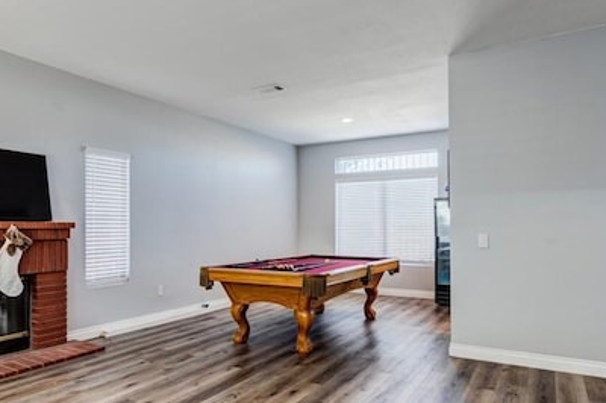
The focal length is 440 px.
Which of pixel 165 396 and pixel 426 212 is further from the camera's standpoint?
pixel 426 212

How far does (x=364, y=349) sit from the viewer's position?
4.15m

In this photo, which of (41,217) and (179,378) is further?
(41,217)

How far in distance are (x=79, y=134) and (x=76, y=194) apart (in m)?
0.63

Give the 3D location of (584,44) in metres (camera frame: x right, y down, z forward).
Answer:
(2.19, -1.22, 3.60)

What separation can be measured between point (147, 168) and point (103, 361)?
2.36 meters

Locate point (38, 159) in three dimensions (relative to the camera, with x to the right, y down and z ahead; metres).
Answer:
(-2.50, -0.39, 4.10)

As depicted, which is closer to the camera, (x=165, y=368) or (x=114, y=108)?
(x=165, y=368)

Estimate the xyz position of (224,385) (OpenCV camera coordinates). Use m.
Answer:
(-0.57, 1.35, 3.15)

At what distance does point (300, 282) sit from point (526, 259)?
1.89 m

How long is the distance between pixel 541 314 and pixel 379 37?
103 inches

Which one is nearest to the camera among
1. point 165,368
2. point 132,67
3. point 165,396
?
point 165,396

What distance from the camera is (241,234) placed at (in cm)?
683

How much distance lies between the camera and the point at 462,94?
4054 millimetres

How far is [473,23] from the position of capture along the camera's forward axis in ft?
11.4

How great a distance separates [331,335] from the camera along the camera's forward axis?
465cm

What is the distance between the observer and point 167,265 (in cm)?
546

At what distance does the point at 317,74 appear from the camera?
4595mm

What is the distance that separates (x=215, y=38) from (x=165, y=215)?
255 centimetres

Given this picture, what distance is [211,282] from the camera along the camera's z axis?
4.34 m

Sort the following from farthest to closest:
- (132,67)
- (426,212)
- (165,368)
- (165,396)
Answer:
(426,212) > (132,67) > (165,368) > (165,396)

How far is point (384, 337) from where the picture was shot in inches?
181

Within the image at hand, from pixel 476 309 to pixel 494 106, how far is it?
1.77m
